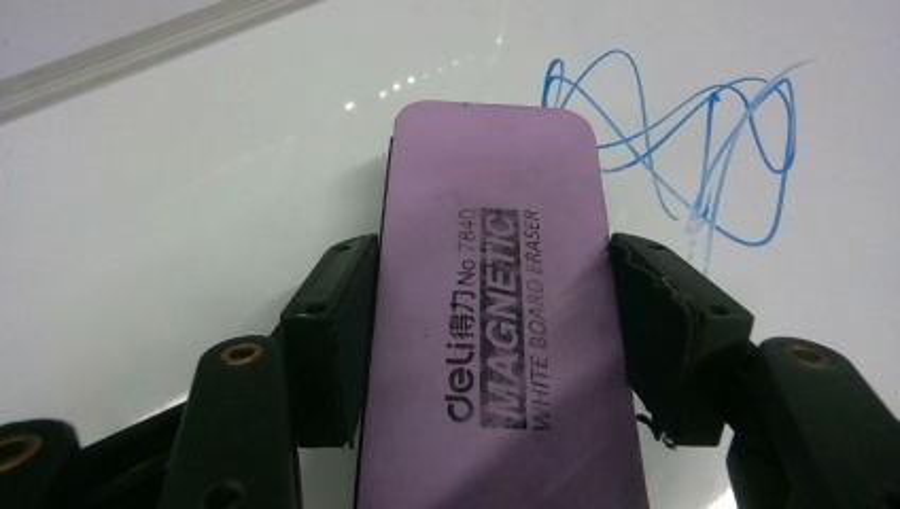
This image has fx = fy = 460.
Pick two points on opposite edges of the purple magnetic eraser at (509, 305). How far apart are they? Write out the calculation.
Real size: about 4.4 cm
Opposite edges: (376, 305), (614, 305)
Apparent size = 614 - 376 = 238 px
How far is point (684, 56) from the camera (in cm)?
17.1
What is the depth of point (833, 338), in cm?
12.5
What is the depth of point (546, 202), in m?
0.094
